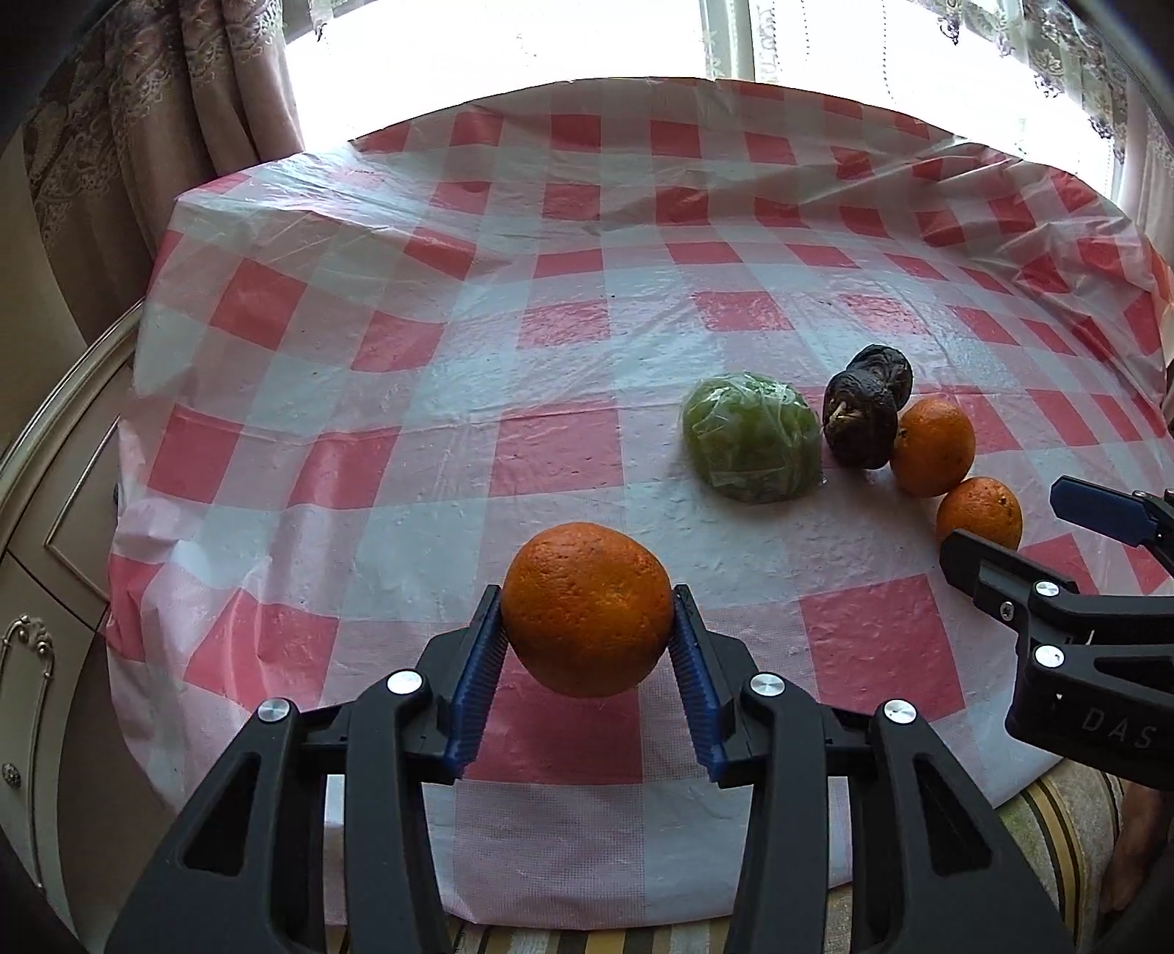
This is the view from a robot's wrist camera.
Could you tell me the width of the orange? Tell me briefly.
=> Best guess: 1.6 inches.
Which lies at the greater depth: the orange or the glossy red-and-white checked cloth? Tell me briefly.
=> That's the glossy red-and-white checked cloth.
